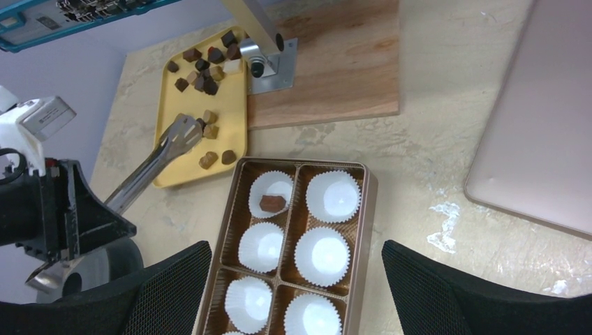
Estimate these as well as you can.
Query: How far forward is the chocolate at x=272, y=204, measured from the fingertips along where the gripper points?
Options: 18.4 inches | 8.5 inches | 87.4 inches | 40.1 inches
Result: 8.5 inches
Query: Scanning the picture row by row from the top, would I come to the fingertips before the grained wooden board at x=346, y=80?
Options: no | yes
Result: no
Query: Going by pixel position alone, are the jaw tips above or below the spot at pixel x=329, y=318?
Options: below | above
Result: above
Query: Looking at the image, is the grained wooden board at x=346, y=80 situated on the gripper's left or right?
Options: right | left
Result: right
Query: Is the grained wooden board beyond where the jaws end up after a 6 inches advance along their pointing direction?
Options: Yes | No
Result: Yes
